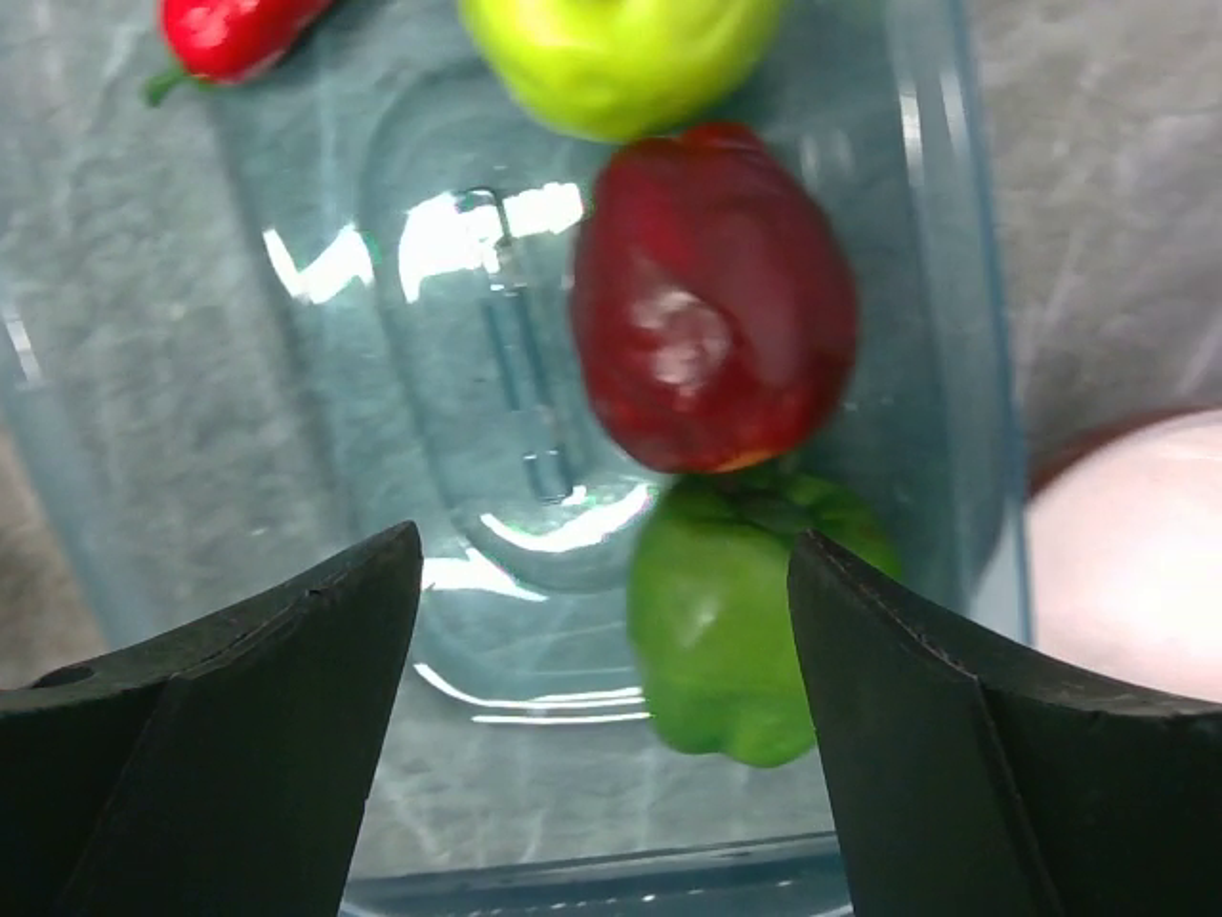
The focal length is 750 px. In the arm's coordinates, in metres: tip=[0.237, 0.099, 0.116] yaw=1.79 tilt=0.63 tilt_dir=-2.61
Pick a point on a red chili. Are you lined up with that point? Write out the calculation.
Red chili: pixel (222, 42)
Going straight down, the gripper lands at: (651, 472)
Gap right in the image ≈ -0.132 m
Gap up in the image ≈ 0.115 m
Image right, in the arm's axes = (cos(yaw), sin(yaw)) = (cos(1.79), sin(1.79)) = (-0.217, 0.976)
Image up, in the arm's axes = (-sin(yaw), cos(yaw)) = (-0.976, -0.217)
Move = gap right * image right + gap up * image up = -0.132 * (-0.217, 0.976) + 0.115 * (-0.976, -0.217) = (-0.084, -0.154) m
Target = tip + move = (0.237, 0.099) + (-0.084, -0.154) = (0.153, -0.055) m
Length of the move = sqrt((-0.084)^2 + (-0.154)^2) = 0.175 m
Lined up (within 0.02 m)? 0.175 >= 0.02, so no
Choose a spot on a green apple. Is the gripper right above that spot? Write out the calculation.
Green apple: pixel (617, 71)
Going straight down, the gripper lands at: (651, 472)
Gap right in the image ≈ -0.005 m
Gap up in the image ≈ 0.094 m
Image right, in the arm's axes = (cos(yaw), sin(yaw)) = (cos(1.79), sin(1.79)) = (-0.217, 0.976)
Image up, in the arm's axes = (-sin(yaw), cos(yaw)) = (-0.976, -0.217)
Move = gap right * image right + gap up * image up = -0.005 * (-0.217, 0.976) + 0.094 * (-0.976, -0.217) = (-0.091, -0.025) m
Target = tip + move = (0.237, 0.099) + (-0.091, -0.025) = (0.146, 0.074) m
Length of the move = sqrt((-0.091)^2 + (-0.025)^2) = 0.094 m
Lined up (within 0.02 m)? 0.094 >= 0.02, so no
